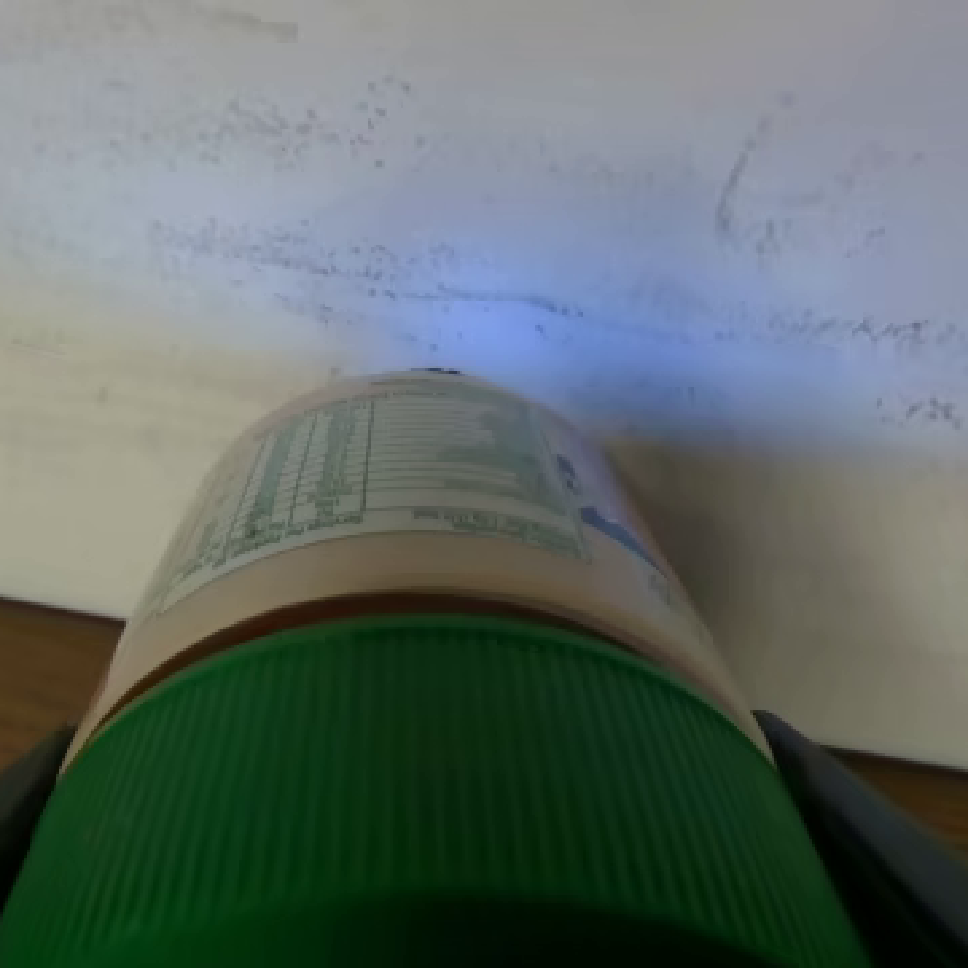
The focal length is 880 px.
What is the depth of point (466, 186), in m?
0.13
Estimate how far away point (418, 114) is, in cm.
12.1
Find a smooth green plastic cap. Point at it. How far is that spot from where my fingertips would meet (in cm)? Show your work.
Where the fingertips would meet: pixel (401, 801), depth ~ 9.5 cm
Smooth green plastic cap: pixel (407, 789), depth ~ 5.0 cm
Ahead = object depth - fingertip depth = 5.0 - 9.5 = -4.5 cm
Right of the fingertips ~ 0.0 cm
Down from the fingertips ~ -1.7 cm
Straight-line distance = sqrt(ahead**2 + right**2 + down**2) = sqrt((-4.5)**2 + 0.0**2 + (-1.7)**2) = 4.8 cm
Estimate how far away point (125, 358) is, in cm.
17.1
